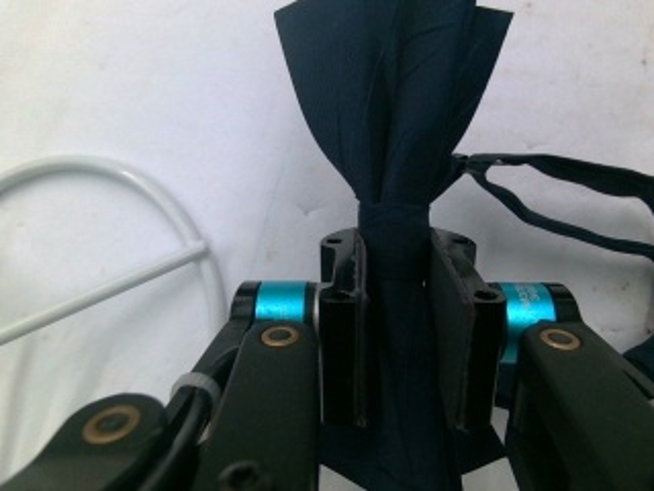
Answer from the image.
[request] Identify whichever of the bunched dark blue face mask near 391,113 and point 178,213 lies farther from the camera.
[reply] Point 178,213.
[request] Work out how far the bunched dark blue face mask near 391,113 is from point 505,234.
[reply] 73 millimetres.
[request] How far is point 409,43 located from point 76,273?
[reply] 151 millimetres.
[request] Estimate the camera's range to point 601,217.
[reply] 132 millimetres.
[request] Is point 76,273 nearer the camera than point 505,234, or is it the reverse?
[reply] Point 505,234.
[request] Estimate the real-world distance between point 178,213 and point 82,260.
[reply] 43 millimetres.
